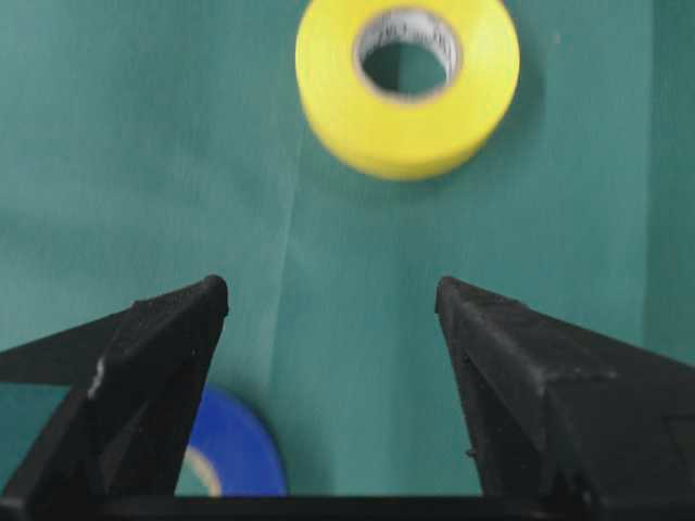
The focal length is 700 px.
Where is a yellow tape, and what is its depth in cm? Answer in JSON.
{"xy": [392, 136], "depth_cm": 22.7}
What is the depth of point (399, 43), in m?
0.255
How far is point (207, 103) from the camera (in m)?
0.250
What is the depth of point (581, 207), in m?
0.243
